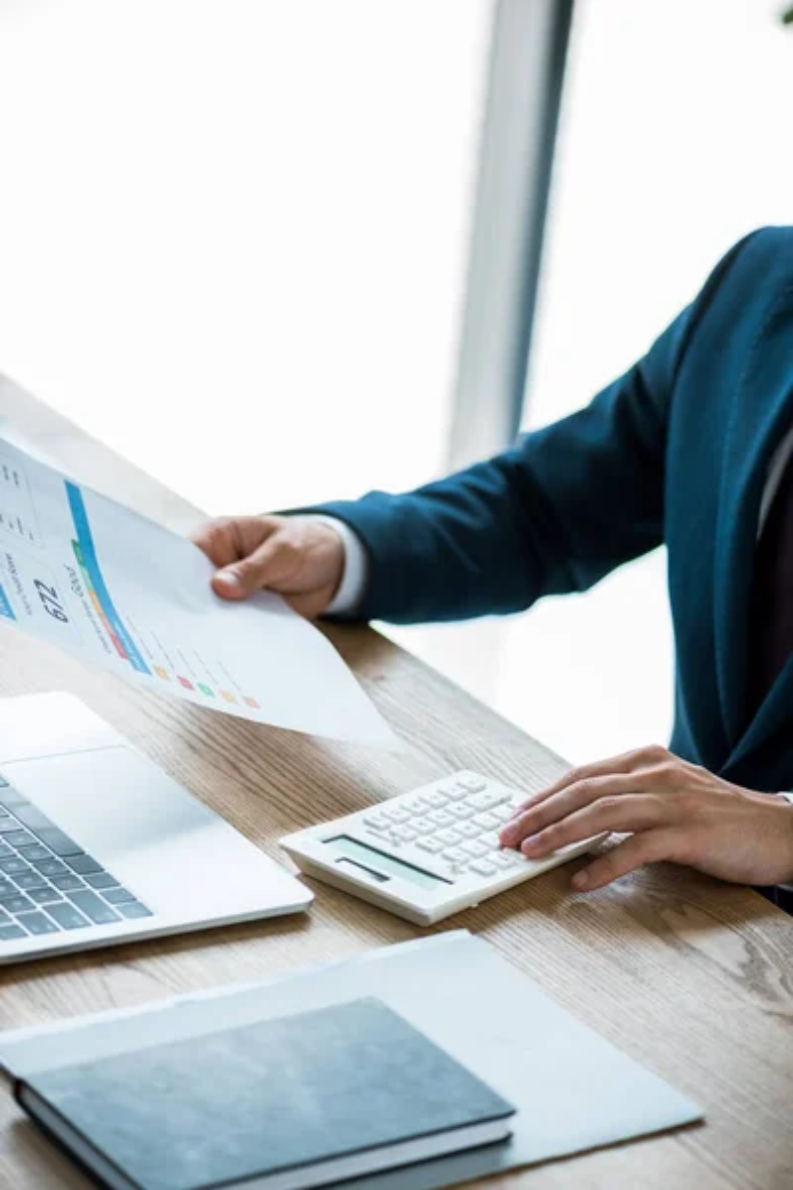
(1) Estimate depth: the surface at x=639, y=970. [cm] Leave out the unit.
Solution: 130
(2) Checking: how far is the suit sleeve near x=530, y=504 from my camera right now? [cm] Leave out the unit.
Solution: 194
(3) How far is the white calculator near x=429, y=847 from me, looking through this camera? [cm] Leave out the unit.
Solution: 137
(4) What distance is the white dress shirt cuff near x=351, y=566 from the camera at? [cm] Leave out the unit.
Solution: 175
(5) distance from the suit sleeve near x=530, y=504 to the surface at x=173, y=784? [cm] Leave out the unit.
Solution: 58
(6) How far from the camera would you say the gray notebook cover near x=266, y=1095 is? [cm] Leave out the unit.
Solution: 113
